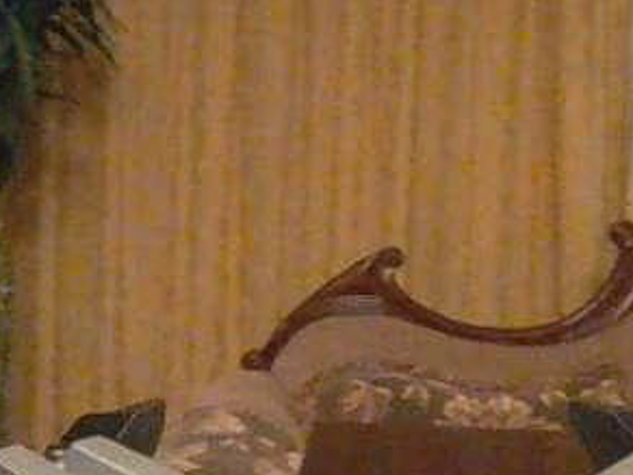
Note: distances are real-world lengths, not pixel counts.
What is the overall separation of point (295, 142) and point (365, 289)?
674 mm

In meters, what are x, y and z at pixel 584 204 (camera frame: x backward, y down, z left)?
(-2.478, -0.097, -0.780)

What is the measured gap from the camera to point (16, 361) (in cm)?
258.9

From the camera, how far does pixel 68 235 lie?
8.432ft

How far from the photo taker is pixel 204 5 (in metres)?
2.52

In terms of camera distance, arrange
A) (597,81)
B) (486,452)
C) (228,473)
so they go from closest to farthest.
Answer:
(486,452) → (228,473) → (597,81)

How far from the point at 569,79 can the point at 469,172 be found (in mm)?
394

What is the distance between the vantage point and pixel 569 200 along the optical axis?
2479mm

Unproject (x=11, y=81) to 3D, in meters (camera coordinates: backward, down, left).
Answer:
(-1.918, -0.353, 0.687)

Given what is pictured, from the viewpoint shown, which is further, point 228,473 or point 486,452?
point 228,473

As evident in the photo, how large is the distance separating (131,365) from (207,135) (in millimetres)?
733

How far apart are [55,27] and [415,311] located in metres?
1.14

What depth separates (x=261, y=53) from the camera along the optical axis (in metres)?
2.52

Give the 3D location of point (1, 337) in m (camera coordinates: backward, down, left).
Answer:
(-2.003, 0.232, 0.737)

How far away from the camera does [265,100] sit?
2527 millimetres

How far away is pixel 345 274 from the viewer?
2.03 m

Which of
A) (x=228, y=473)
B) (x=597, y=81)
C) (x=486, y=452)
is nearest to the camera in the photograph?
(x=486, y=452)

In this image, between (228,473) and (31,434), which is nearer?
(228,473)

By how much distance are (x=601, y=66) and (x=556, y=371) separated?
1.04m

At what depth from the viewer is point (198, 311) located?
2.60 m

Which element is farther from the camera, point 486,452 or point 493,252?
point 493,252

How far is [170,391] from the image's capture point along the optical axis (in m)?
2.55

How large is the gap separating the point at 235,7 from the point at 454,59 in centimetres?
66.4
